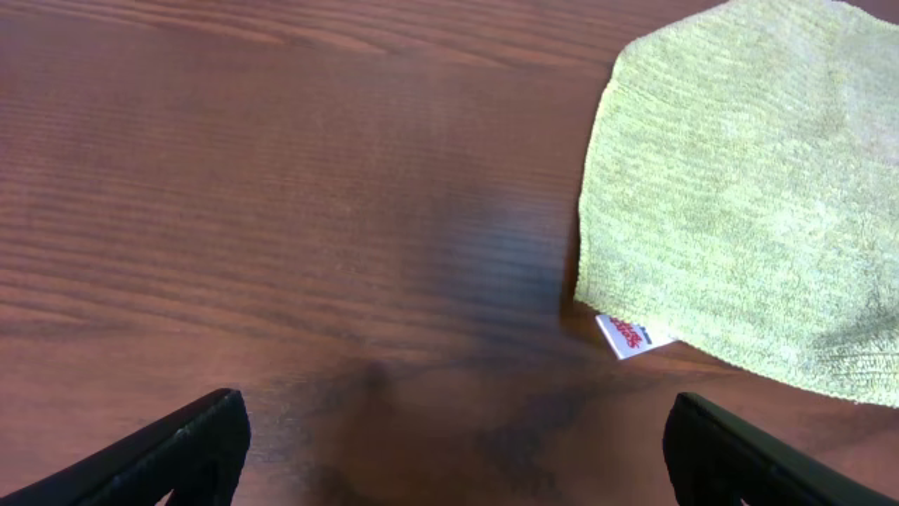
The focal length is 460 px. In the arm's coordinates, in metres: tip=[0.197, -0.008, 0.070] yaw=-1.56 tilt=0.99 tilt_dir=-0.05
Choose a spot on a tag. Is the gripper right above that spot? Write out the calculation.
Tag: at (628, 338)
Going straight down, the gripper lands at: (427, 460)
Error right in the picture ≈ 0.086 m
Error up in the picture ≈ 0.051 m
Picture right, in the arm's axes = (cos(yaw), sin(yaw)) = (cos(-1.56), sin(-1.56)) = (0.011, -1.000)
Picture up, in the arm's axes = (-sin(yaw), cos(yaw)) = (1.000, 0.011)
Move = error right × picture right + error up × picture up = 0.086 × (0.011, -1.000) + 0.051 × (1.000, 0.011) = (0.052, -0.085) m
New position = tip + move = (0.197, -0.008) + (0.052, -0.085) = (0.249, -0.093) m
Distance to move = √(0.052² + (-0.085)²) = 0.100 m
Lined up (within 0.02 m)? 0.100 ≥ 0.02, so no
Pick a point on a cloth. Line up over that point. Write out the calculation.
Cloth: at (740, 191)
Going straight down, the gripper lands at: (427, 460)
Error right in the picture ≈ 0.164 m
Error up in the picture ≈ 0.135 m
Picture right, in the arm's axes = (cos(yaw), sin(yaw)) = (cos(-1.56), sin(-1.56)) = (0.011, -1.000)
Picture up, in the arm's axes = (-sin(yaw), cos(yaw)) = (1.000, 0.011)
Move = error right × picture right + error up × picture up = 0.164 × (0.011, -1.000) + 0.135 × (1.000, 0.011) = (0.137, -0.163) m
New position = tip + move = (0.197, -0.008) + (0.137, -0.163) = (0.334, -0.171) m
Distance to move = √(0.137² + (-0.163)²) = 0.213 m
Already lined up (within 0.02 m)? 0.213 ≥ 0.02, so no
